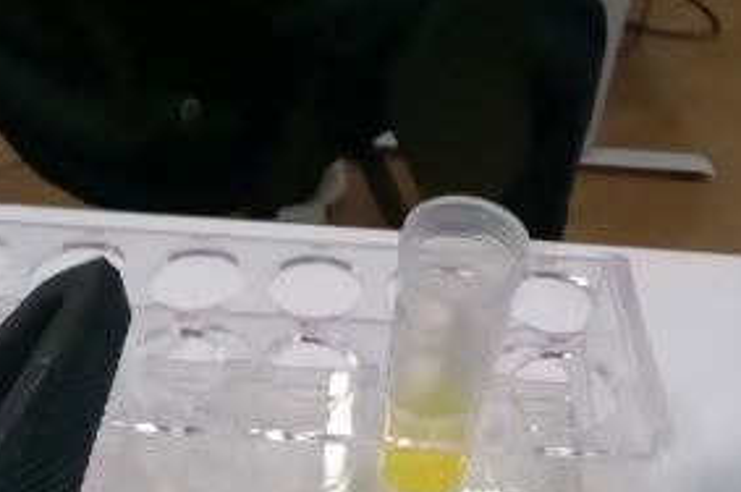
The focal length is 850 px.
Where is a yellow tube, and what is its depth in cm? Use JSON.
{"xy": [451, 359], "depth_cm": 21.2}
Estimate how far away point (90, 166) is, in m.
0.88
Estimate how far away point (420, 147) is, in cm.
85.8
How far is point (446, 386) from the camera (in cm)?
22.0
